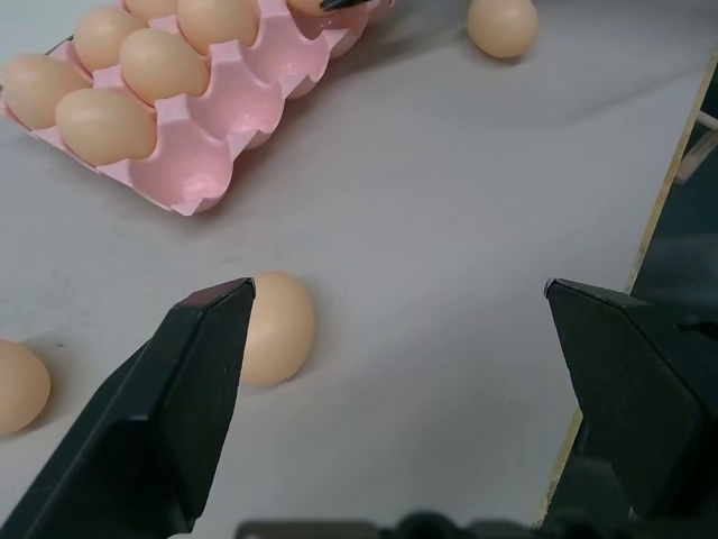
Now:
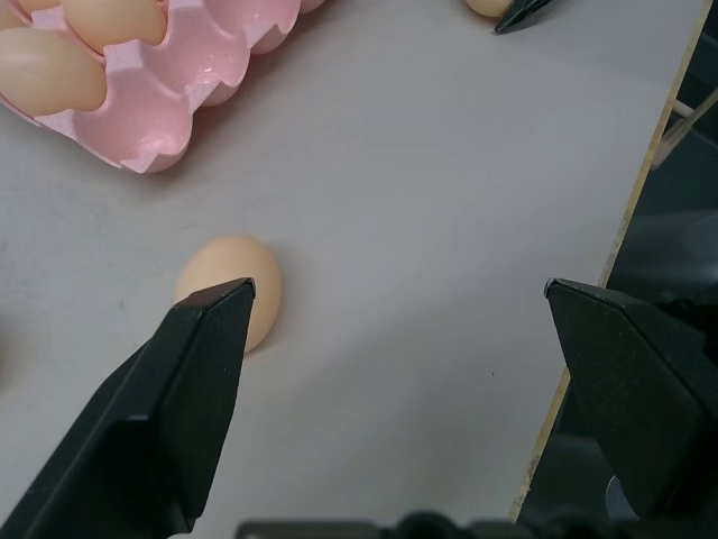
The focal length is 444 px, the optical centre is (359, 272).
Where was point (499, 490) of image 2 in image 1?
[518, 513]
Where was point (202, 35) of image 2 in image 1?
[241, 86]
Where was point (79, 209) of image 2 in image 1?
[131, 246]
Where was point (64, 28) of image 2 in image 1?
[121, 85]
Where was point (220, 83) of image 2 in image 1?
[258, 132]
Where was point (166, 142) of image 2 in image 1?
[210, 185]
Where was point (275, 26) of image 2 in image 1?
[307, 77]
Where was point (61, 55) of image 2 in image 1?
[119, 111]
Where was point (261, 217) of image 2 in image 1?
[295, 253]
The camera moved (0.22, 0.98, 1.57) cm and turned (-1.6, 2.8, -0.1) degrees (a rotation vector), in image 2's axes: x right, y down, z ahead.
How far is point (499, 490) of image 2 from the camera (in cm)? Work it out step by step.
In image 1: (518, 513)
Lens distortion: small
Without the rotation = (518, 513) rotated by (1.6, -2.8, 0.1) degrees = (491, 494)
Disparity in x = 491 − 499 = -8 px, too small to triangulate
Depth ≈ 16.2 cm
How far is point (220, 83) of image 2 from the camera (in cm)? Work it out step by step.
In image 1: (258, 132)
Lens distortion: small
Without the rotation = (258, 132) rotated by (1.6, -2.8, 0.1) degrees = (234, 116)
Disparity in y = 116 − 83 = 33 px
Pixels from centre = 116 − 272 = -156 px
Depth = (focal length × move down − pixels from centre × move ahead) ÷ disparity = (444 × 0.98 − (-156) × 1.57) ÷ 33 = (435.12 − (-244.92)) ÷ 33 = 680.04 ÷ 33 = 20.6 cm
